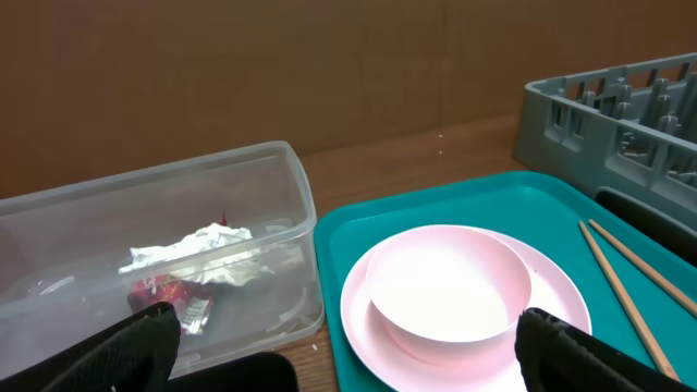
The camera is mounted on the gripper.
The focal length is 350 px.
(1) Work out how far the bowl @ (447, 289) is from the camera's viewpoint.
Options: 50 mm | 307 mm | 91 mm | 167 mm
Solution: 307 mm
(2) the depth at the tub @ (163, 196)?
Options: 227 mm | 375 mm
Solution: 375 mm
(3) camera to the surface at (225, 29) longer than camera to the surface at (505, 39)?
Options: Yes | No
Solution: No
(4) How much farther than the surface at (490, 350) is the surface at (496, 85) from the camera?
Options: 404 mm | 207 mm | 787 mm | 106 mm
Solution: 404 mm
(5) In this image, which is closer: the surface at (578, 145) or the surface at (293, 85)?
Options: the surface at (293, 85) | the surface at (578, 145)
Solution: the surface at (578, 145)
